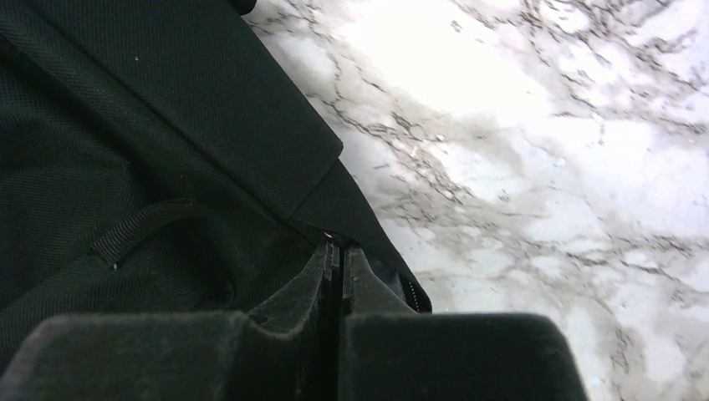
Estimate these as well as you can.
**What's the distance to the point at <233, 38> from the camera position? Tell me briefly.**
About 16.9 centimeters from the camera.

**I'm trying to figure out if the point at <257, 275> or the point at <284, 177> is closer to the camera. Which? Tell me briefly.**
That would be the point at <284, 177>.

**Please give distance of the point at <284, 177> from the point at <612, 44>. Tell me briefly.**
I get 20.6 centimeters.

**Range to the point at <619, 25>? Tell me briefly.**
Estimated at 20.9 centimeters.

